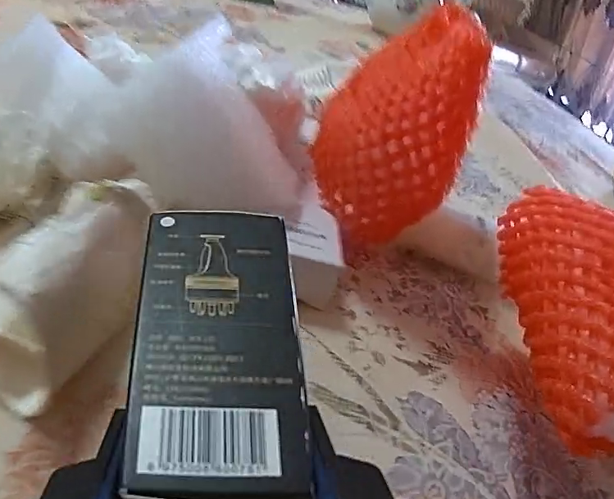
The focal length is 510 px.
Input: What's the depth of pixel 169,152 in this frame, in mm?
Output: About 203 millimeters.
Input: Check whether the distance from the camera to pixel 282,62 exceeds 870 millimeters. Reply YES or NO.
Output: NO
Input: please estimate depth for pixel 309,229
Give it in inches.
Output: Approximately 8.9 inches.
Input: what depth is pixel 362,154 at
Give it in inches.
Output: 8.6 inches.
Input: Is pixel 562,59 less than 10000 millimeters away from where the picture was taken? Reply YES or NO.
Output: YES
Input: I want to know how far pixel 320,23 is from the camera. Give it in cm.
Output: Close to 75.2 centimeters.
